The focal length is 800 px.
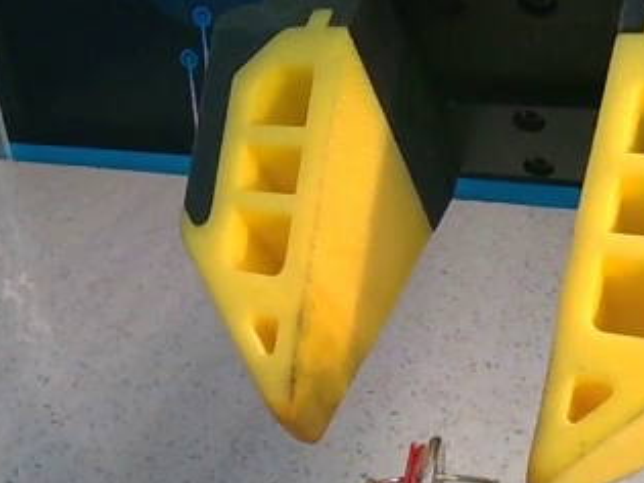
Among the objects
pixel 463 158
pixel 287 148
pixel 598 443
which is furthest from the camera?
pixel 463 158

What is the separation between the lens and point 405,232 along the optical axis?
154 millimetres

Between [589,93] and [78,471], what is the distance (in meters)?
0.331

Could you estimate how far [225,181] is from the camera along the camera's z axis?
13.0 cm

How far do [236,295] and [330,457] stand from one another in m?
0.285

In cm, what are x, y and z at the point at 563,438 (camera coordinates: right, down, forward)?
(3.1, 2.5, 9.9)

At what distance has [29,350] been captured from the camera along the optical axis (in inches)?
19.44

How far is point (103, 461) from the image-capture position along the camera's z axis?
0.397 metres

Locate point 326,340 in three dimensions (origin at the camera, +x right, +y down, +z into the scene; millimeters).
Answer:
(1, 16, 127)

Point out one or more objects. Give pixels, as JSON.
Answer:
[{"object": "red key", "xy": [411, 473]}]

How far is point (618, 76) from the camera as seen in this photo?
104mm

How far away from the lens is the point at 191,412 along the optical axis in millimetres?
430

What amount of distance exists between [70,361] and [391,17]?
39.4 cm

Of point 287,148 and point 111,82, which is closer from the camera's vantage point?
point 287,148

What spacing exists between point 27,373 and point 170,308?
0.101 m

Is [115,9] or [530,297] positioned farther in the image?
[115,9]

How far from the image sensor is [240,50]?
0.135 m

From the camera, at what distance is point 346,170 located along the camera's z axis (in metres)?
0.130
